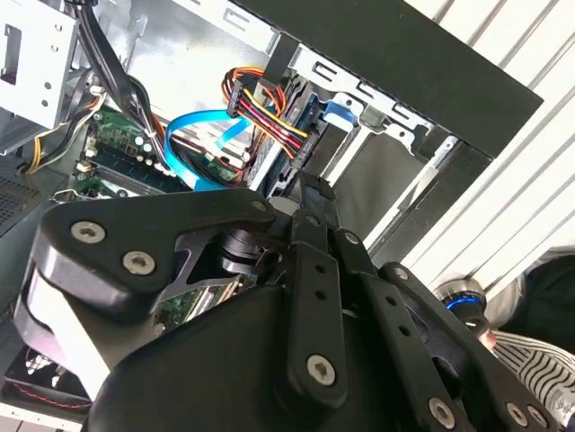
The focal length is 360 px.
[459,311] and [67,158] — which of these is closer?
[67,158]

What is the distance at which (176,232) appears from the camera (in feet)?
0.276

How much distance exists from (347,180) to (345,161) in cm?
15.6

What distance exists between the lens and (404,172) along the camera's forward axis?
0.833 ft

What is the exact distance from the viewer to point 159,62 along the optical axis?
0.328m

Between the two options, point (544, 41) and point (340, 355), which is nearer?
point (340, 355)

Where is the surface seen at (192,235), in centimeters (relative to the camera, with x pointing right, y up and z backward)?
(-2.3, -0.5, -9.0)

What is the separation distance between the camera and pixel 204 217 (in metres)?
0.094

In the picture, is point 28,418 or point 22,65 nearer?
point 22,65

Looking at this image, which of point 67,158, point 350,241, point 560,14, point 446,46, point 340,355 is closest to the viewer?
point 340,355

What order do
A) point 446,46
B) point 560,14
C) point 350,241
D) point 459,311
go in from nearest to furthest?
1. point 350,241
2. point 446,46
3. point 560,14
4. point 459,311

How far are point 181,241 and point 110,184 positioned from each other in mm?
328

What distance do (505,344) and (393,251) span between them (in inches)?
28.22

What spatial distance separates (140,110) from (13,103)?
0.096 metres

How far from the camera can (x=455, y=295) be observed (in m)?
0.459

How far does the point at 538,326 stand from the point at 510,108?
2.436 ft

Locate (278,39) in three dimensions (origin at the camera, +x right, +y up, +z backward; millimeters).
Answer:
(-3, 81, -164)

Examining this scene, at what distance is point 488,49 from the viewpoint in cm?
32.5

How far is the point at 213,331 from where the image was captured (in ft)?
0.226

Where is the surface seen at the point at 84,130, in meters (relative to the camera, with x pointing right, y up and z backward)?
(-0.199, 0.083, -0.348)

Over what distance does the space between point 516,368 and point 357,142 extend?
2.553 ft

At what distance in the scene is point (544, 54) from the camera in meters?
0.328

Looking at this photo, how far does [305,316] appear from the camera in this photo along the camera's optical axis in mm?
73
